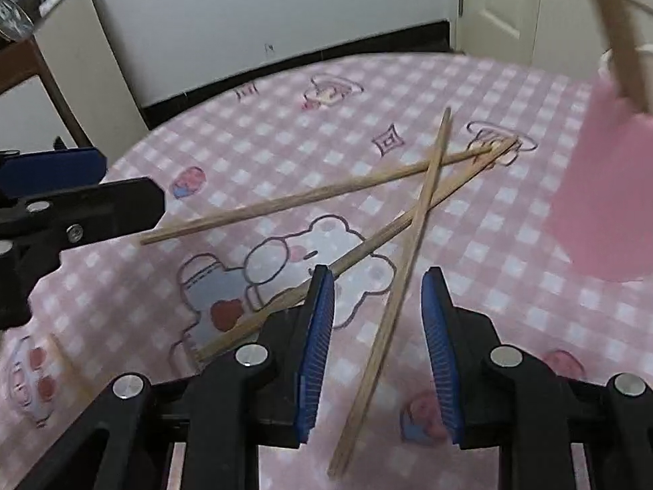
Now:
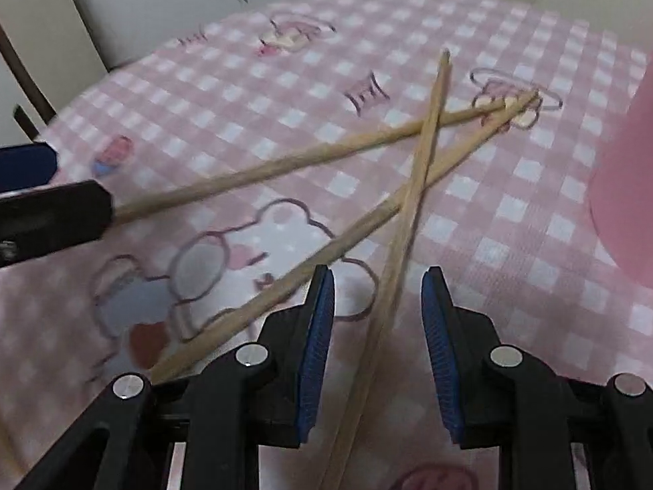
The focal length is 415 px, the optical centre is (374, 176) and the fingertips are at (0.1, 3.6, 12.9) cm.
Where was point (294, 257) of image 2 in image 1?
[337, 253]
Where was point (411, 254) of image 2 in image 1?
[419, 252]
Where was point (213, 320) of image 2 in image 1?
[277, 297]
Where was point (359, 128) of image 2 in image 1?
[383, 166]
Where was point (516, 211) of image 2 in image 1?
[495, 223]
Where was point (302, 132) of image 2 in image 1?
[341, 168]
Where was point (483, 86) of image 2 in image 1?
[476, 134]
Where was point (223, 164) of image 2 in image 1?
[282, 190]
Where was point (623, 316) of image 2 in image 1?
[574, 297]
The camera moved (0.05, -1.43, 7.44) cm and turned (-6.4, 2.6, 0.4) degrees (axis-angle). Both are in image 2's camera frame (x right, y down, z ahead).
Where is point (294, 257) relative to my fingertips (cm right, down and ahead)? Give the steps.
Match in image 1: (337, 253)
Lens distortion: small
Corrected for the turn = (337, 253) rotated by (6.4, -2.6, -0.4) degrees = (319, 206)
Shift in y = 206 − 257 = -51 px
Pixels from centre = 206 − 176 = 30 px
Depth = (focal length × move down − pixels from centre × move ahead) ÷ shift = (415 × (-1.43) − 30 × 7.44) ÷ (-51) = (-593.45 − 223.2) ÷ (-51) = -816.65 ÷ (-51) = 16.0 cm
Right of the camera = (x − centre x) × depth ÷ focal length = (294 − 374) × 16.0 ÷ 415 = -3.1 cm
Down from the camera = (y − centre y) × depth ÷ focal length = (257 − 176) × 16.0 ÷ 415 = 3.1 cm
From the fingertips = (right, down, depth) − fingertips = (-3.1, 3.1, 16.0) − (0.1, 3.6, 12.9) = (-3.2, -0.5, 3.1) cm
Between the fingers? no
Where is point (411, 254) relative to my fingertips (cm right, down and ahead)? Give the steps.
Match in image 1: (419, 252)
Lens distortion: small
Corrected for the turn = (419, 252) rotated by (6.4, -2.6, -0.4) degrees = (400, 204)
Shift in y = 204 − 254 = -50 px
Pixels from centre = 204 − 176 = 28 px
Depth = (focal length × move down − pixels from centre × move ahead) ÷ shift = (415 × (-1.43) − 28 × 7.44) ÷ (-50) = (-593.45 − 208.32) ÷ (-50) = -801.77 ÷ (-50) = 16.0 cm
Right of the camera = (x − centre x) × depth ÷ focal length = (411 − 374) × 16.0 ÷ 415 = 1.4 cm
Down from the camera = (y − centre y) × depth ÷ focal length = (254 − 176) × 16.0 ÷ 415 = 3.0 cm
From the fingertips = (right, down, depth) − fingertips = (1.4, 3.0, 16.0) − (0.1, 3.6, 12.9) = (1.3, -0.6, 3.1) cm
Between the fingers? no
